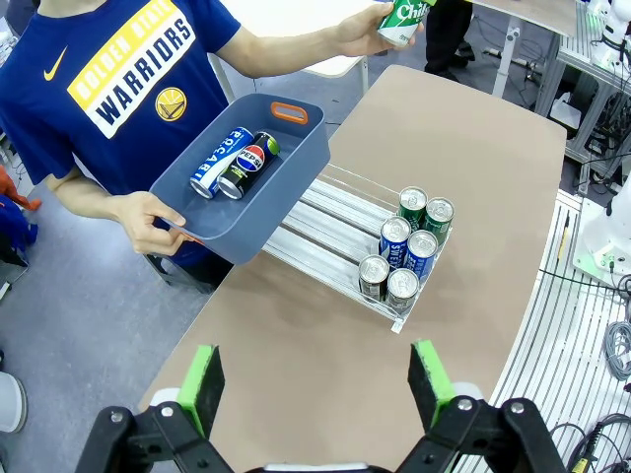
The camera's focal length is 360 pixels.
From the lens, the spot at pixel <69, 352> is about 5 ft away.
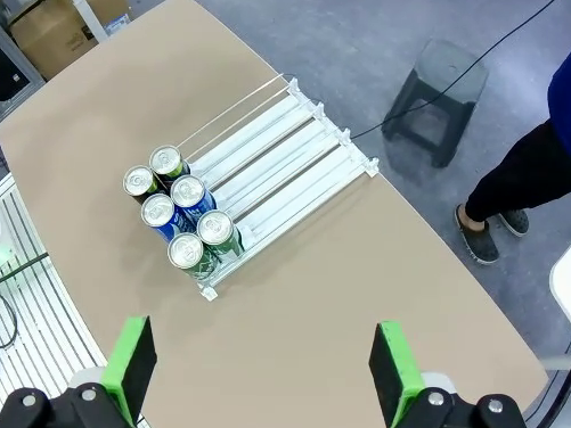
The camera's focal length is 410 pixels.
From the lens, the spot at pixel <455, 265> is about 2 ft away.
